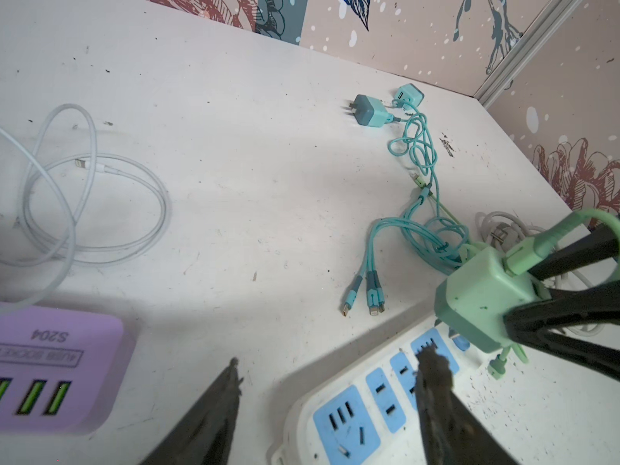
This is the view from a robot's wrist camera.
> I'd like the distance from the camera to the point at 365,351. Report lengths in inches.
It's about 8.5 in away.
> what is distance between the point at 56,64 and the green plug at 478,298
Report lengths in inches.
It's about 16.0 in.
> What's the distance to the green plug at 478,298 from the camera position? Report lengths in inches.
About 5.3 in from the camera.
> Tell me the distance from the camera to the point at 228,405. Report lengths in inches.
Its depth is about 3.4 in.
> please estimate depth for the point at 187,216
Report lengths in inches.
About 9.0 in from the camera.
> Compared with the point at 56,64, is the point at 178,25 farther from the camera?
Yep.
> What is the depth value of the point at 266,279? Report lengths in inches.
8.7 in or so.
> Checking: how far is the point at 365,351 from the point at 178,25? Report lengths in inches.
Around 18.2 in, point to point.
